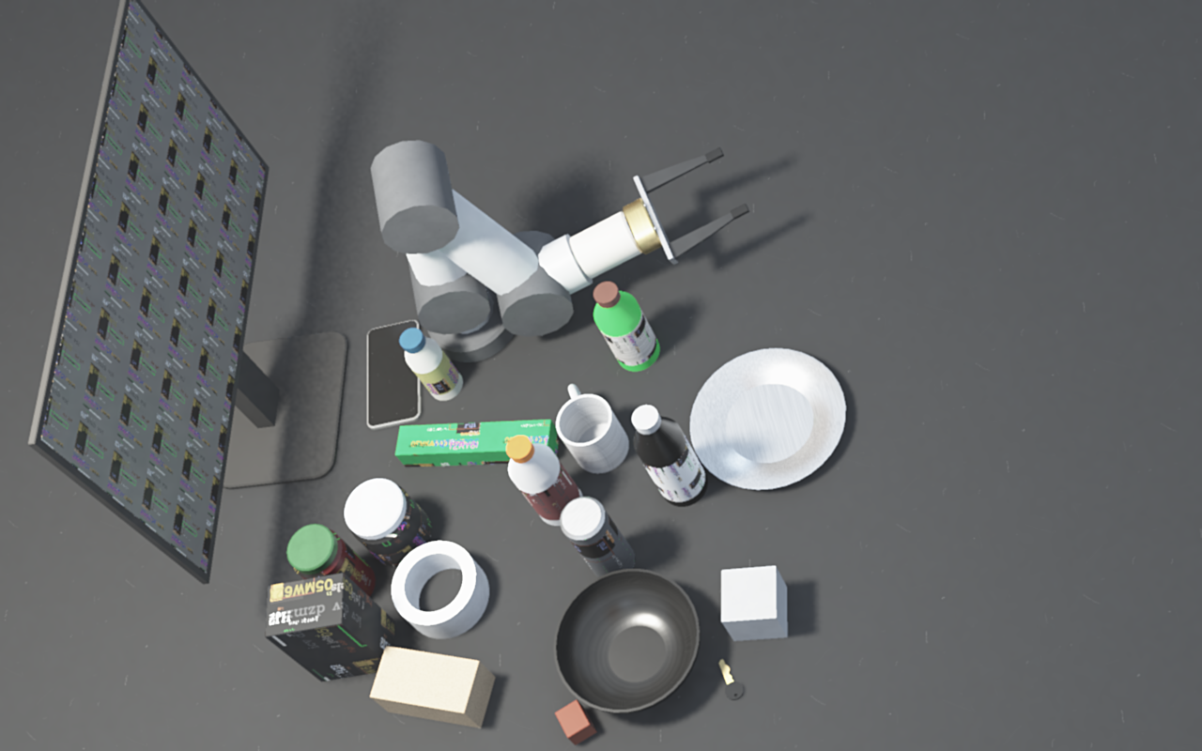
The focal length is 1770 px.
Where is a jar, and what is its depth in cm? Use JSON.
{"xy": [387, 520], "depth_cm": 210.9}
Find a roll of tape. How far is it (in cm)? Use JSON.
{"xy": [422, 572], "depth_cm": 214.6}
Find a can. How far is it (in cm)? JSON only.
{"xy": [596, 536], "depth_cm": 198.4}
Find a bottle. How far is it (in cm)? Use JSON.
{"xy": [624, 328], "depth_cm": 213.6}
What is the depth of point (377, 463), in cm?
226.9
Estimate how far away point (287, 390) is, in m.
2.35
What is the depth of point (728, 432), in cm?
213.7
